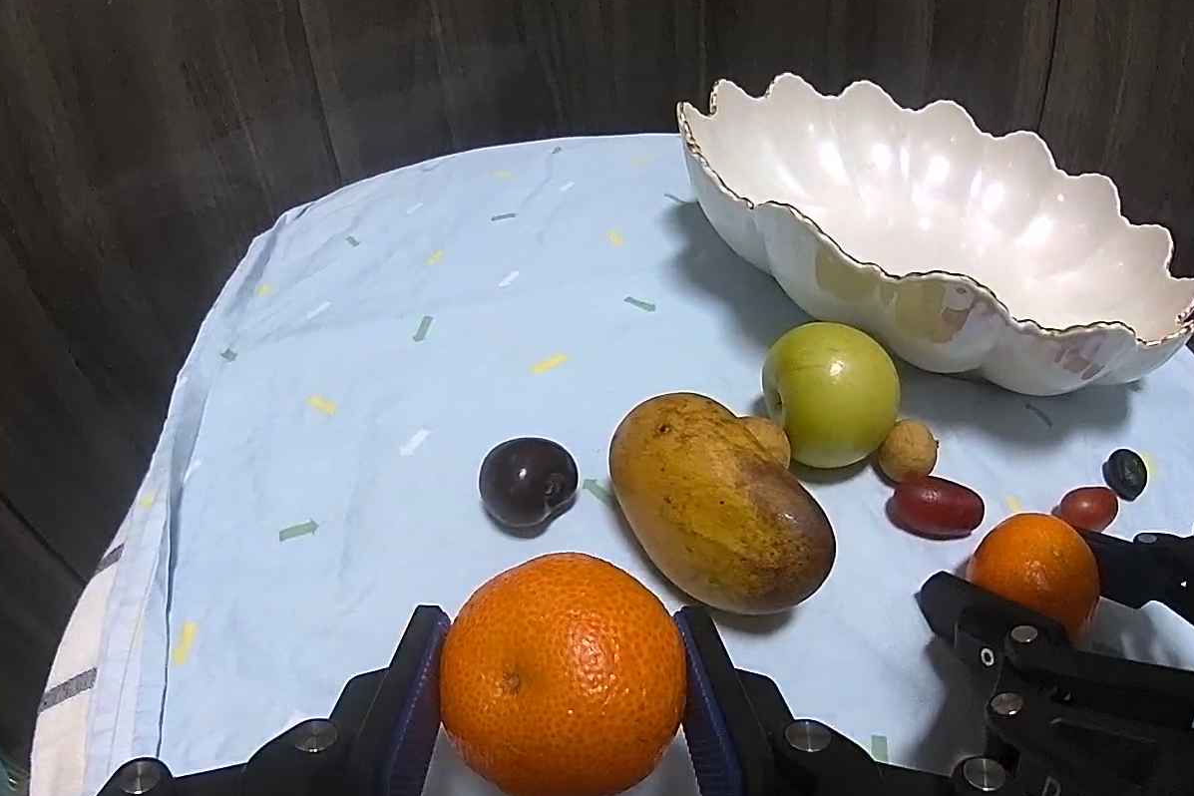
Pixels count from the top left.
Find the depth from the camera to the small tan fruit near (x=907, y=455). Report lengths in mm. 181 mm
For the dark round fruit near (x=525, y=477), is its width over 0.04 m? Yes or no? no
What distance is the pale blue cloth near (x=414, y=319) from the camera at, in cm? 27 cm
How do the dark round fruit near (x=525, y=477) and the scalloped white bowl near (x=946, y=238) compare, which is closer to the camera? the dark round fruit
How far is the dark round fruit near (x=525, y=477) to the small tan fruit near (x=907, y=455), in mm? 127 mm
